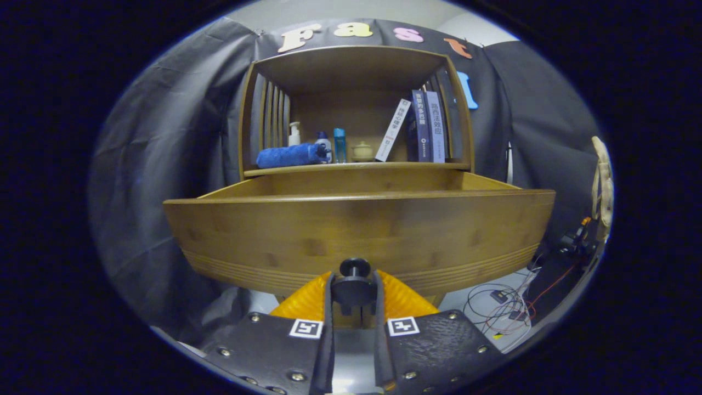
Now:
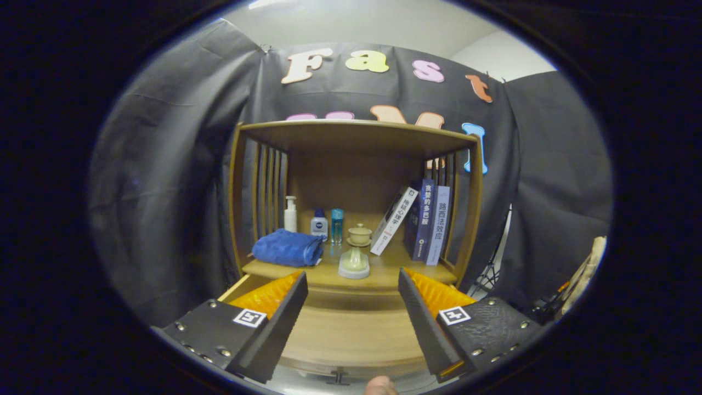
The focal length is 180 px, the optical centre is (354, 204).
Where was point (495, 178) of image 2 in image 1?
[487, 112]
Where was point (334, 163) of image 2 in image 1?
[333, 98]
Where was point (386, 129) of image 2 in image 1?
[374, 49]
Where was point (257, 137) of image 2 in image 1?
[266, 73]
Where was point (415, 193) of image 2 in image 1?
[409, 103]
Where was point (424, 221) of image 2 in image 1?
[422, 122]
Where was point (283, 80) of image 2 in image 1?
[279, 50]
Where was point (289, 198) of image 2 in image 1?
[293, 125]
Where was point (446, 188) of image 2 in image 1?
[434, 93]
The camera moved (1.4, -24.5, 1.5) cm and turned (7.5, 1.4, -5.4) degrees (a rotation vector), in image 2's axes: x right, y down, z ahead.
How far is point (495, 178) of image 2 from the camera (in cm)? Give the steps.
In image 1: (487, 112)
Lens distortion: too large to triangulate
Depth by eye: about 71.6 cm
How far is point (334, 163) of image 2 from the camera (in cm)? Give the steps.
In image 1: (333, 98)
Lens distortion: too large to triangulate
Depth by eye: about 65.9 cm
